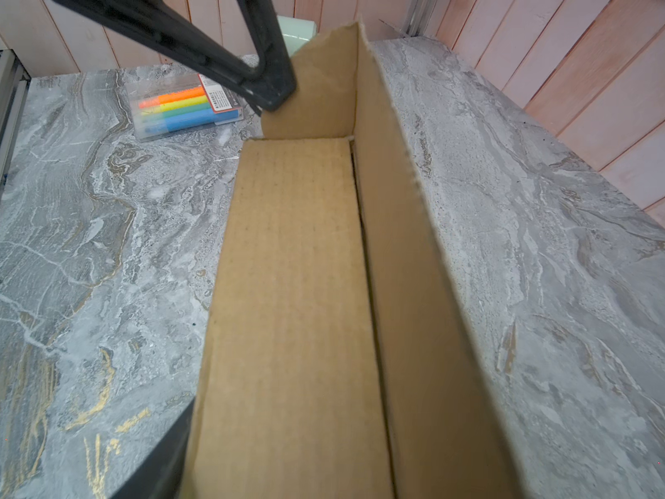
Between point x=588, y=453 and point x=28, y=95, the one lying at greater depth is point x=28, y=95.
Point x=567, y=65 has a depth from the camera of 43.9 cm.
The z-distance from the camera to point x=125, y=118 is 32.7 cm.
